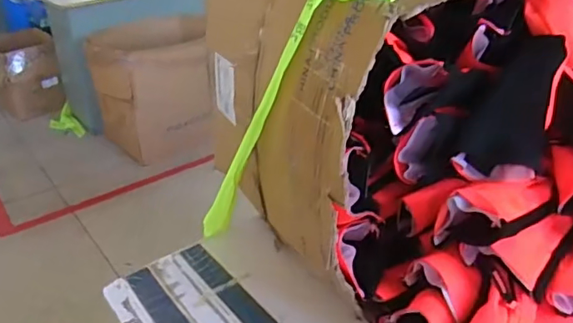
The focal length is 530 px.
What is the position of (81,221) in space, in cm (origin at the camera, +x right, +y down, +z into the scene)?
(-85.4, 24.8, 221.9)

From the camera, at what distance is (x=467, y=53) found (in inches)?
31.00

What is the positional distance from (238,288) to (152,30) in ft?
5.533

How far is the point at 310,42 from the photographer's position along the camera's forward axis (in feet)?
1.968

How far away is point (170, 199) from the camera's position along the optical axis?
2235 millimetres

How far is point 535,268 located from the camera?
598mm

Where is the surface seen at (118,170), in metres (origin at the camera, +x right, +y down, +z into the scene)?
(-0.805, 0.042, 2.550)

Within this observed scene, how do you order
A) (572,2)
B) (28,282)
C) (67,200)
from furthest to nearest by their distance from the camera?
(67,200) → (28,282) → (572,2)

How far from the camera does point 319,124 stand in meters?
0.588

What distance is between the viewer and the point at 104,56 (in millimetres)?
2381

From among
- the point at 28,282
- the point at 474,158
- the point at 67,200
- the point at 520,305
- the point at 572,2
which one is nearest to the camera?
the point at 520,305

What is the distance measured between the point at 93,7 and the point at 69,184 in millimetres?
899

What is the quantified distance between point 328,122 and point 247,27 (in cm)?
23.9

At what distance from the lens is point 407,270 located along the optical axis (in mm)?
644

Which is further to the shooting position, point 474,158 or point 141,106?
point 141,106

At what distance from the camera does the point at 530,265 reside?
59.7cm

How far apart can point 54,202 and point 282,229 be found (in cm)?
186.7

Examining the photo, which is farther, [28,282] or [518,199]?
[28,282]

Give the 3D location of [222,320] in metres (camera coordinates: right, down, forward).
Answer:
(-0.089, 0.217, 0.750)

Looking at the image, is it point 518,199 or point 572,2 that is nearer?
point 518,199

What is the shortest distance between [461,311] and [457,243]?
0.246ft

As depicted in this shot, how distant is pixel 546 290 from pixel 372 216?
0.678 feet

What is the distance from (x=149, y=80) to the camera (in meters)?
2.338
